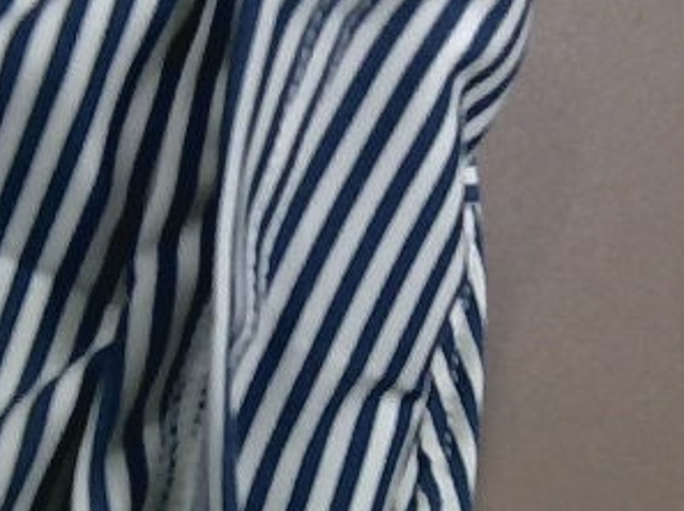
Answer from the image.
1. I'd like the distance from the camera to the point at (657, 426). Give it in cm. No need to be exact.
20 centimeters.
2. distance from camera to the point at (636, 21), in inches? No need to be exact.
8 inches.
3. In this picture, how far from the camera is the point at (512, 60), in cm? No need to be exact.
18 centimeters.
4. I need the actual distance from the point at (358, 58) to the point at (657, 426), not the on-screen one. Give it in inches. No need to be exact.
4 inches.
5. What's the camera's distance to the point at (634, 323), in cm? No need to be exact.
20 centimeters.
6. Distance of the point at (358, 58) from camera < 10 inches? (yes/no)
Yes.
